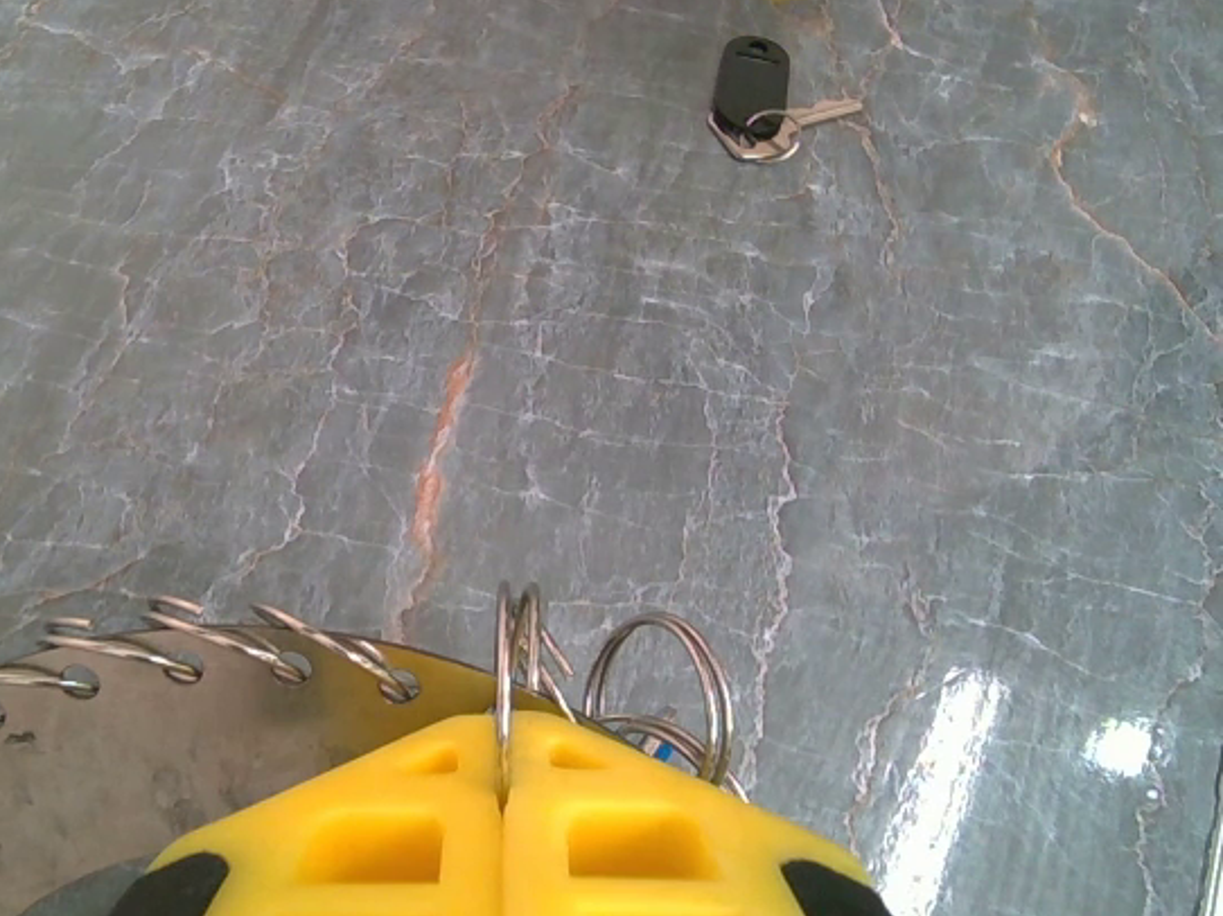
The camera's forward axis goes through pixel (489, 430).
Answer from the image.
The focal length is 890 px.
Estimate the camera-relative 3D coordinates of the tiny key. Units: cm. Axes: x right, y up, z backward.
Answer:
(9.2, 8.9, -27.6)
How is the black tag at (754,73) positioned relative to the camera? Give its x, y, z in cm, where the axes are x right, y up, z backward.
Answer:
(8.4, 11.4, -28.1)
